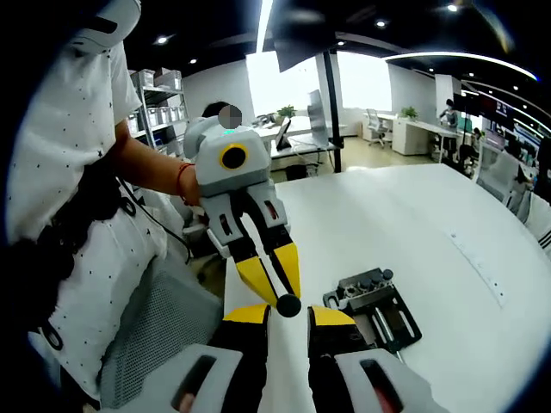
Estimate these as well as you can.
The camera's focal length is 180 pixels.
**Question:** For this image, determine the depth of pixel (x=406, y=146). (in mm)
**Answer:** 2795

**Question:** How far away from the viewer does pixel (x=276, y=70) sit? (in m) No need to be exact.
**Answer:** 3.26

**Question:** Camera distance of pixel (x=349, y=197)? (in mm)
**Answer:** 566

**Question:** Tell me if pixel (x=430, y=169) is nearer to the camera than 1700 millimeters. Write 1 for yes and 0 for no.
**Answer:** 1

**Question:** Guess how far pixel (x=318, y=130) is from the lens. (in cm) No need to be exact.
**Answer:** 77

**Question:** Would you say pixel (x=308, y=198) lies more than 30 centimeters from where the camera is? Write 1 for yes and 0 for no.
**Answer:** 1

